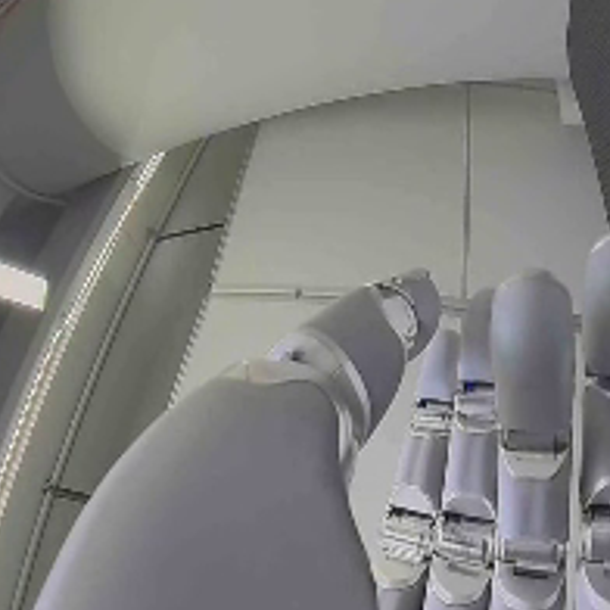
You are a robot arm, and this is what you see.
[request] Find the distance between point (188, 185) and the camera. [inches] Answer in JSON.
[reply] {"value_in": 85.3}
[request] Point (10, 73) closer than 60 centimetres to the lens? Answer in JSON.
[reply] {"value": false}
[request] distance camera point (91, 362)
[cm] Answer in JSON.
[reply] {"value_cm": 168.3}
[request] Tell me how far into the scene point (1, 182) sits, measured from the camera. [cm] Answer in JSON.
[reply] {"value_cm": 159.7}
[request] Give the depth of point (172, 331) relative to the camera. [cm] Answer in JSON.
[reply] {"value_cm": 166.1}
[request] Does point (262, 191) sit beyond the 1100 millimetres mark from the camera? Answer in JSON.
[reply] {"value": true}
